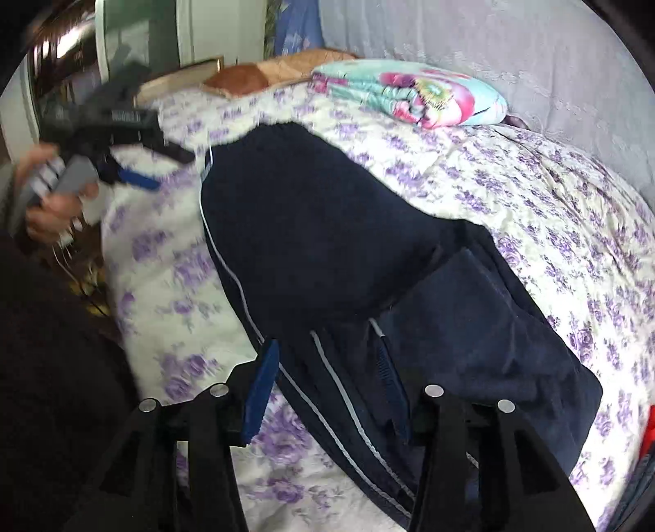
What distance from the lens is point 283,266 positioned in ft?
0.639

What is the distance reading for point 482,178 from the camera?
34.3cm

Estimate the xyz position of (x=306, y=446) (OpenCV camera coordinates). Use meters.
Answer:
(-0.013, 0.100, 0.126)

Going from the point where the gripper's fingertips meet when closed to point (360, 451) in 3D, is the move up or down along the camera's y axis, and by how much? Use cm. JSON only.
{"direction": "down", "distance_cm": 6.5}

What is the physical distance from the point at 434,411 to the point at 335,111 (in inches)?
21.30

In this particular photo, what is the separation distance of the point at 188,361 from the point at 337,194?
0.195m

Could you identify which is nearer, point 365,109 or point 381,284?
point 381,284

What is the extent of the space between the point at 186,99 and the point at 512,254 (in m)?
0.958

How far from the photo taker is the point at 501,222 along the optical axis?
27.4 centimetres

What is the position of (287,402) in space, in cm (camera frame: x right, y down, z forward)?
(-2.5, 7.7, 14.2)

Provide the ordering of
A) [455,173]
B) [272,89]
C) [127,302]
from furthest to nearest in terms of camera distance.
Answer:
[272,89]
[455,173]
[127,302]

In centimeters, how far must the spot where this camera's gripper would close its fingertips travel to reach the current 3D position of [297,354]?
3.6

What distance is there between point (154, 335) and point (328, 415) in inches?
5.86

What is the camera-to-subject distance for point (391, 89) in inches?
16.95

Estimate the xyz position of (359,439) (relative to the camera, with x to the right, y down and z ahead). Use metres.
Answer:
(0.018, 0.095, 0.125)

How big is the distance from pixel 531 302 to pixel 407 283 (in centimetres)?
13.9

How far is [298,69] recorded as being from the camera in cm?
60.0

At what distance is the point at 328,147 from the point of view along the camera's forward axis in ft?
0.848

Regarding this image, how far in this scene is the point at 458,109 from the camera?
40.1 cm

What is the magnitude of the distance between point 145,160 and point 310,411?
445 millimetres

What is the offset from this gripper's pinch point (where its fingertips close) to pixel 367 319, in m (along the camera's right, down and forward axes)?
(0.026, -0.008, 0.042)

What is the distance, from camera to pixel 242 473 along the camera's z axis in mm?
112

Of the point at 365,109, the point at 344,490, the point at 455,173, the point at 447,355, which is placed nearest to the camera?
the point at 344,490

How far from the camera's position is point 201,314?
0.180 m

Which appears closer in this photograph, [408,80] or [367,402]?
[367,402]

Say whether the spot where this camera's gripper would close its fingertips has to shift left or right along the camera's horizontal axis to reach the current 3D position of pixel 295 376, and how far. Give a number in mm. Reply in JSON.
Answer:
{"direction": "left", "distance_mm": 22}

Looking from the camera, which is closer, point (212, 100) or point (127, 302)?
point (127, 302)
